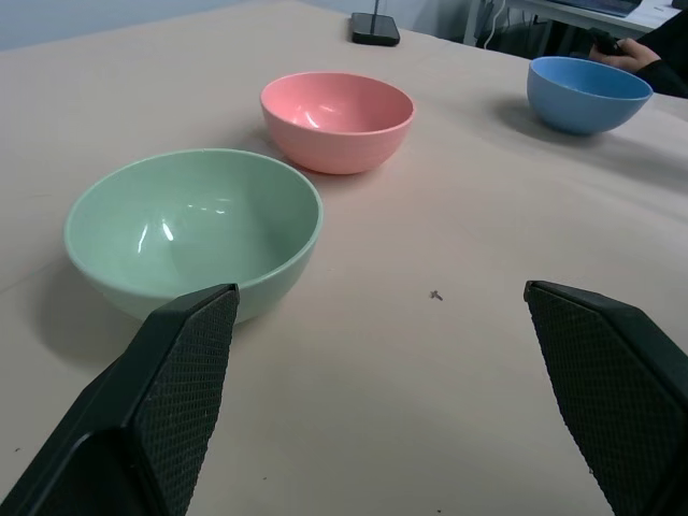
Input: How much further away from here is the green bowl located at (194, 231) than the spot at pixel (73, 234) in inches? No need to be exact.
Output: 3 inches
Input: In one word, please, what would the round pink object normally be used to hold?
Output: Food
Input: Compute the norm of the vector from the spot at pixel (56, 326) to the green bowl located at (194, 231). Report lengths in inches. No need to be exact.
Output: 4 inches
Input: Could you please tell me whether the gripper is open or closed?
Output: The gripper is open.
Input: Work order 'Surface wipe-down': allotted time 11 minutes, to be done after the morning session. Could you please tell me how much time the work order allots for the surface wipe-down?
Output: The work order allots 11 minutes.
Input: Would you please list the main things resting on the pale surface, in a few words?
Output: Three bowls and a black-based stand
